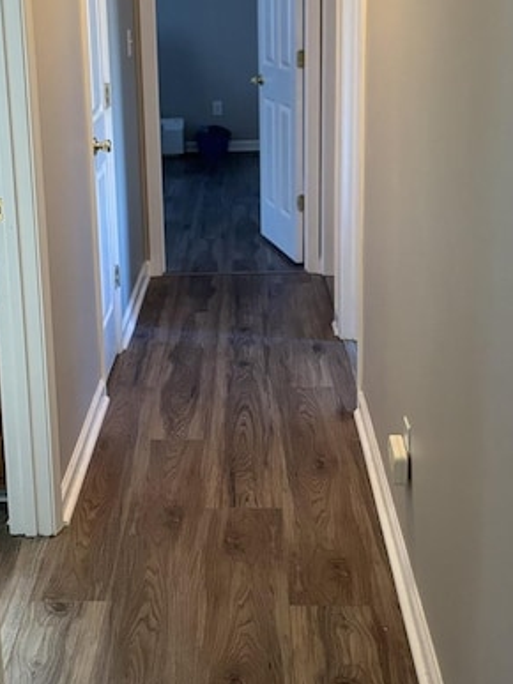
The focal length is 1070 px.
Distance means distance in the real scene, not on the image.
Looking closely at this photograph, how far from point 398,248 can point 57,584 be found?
4.07 feet

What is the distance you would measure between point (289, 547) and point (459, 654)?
0.99 meters

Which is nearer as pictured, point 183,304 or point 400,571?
point 400,571

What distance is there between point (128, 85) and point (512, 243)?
3560 mm

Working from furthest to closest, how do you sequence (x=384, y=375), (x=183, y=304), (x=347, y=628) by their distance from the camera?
(x=183, y=304) > (x=384, y=375) > (x=347, y=628)

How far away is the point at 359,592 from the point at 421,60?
52.6 inches

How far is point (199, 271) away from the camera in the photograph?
565 cm

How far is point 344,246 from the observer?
4.59 metres

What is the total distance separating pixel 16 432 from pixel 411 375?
108cm

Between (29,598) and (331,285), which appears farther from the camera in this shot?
(331,285)

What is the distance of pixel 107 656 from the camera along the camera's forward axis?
251cm

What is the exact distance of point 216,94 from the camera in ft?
29.2

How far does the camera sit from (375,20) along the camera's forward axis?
312cm

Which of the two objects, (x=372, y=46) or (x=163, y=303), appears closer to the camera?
(x=372, y=46)

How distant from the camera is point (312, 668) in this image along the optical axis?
247cm

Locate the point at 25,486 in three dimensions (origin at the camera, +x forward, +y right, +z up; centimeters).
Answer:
(298, -65, -40)

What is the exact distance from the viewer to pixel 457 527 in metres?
2.02

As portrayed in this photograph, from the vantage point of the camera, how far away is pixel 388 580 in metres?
2.82

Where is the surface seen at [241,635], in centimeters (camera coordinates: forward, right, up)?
(259, -4, -69)

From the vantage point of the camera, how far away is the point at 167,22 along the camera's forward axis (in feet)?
28.5

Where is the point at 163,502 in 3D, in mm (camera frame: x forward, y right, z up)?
(3229, -281, -480)

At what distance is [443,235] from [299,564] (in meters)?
1.17

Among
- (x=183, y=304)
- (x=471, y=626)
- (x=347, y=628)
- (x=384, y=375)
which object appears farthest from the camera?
(x=183, y=304)
